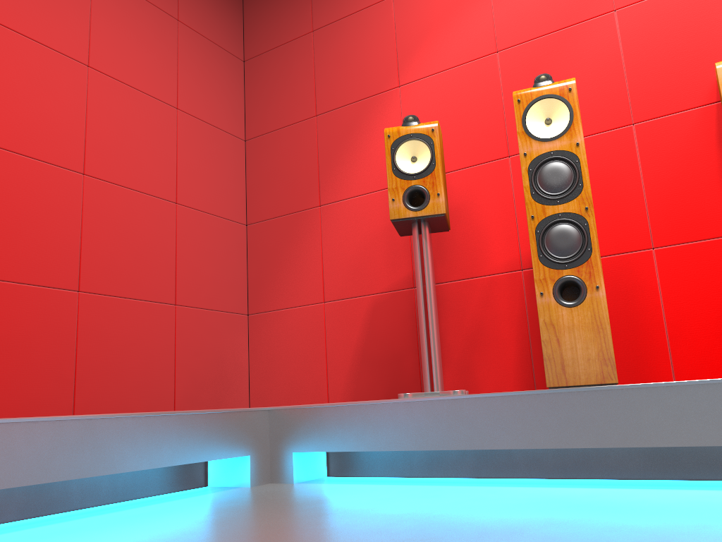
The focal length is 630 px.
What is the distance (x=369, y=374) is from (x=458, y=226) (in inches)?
31.0

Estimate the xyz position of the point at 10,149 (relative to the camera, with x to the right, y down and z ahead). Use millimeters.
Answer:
(-1327, -457, 2365)

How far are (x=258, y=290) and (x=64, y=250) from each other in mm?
1071

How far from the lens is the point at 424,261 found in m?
2.26

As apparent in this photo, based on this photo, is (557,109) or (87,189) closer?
(557,109)

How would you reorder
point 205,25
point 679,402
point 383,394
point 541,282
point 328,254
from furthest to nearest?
point 205,25 > point 328,254 > point 383,394 > point 541,282 > point 679,402

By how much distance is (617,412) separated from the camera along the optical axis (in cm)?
158

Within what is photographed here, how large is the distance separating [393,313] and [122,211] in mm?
1292

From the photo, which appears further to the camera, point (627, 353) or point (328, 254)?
point (328, 254)

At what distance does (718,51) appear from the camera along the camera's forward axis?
91.0 inches

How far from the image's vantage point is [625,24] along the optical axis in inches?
98.8

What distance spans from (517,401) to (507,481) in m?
0.28

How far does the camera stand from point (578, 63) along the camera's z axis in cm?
259

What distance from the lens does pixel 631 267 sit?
236 cm

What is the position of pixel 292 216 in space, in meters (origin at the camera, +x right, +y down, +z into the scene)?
(-0.36, -0.29, 3.29)

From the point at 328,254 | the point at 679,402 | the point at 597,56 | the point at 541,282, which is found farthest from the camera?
the point at 328,254

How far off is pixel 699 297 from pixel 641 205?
401mm

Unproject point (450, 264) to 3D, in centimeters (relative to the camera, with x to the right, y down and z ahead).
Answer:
(39, -3, 276)

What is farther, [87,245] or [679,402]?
[87,245]

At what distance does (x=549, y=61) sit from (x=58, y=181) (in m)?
2.09

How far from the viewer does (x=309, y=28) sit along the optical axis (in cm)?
343

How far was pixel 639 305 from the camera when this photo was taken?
2.32 metres

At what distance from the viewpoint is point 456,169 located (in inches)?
111
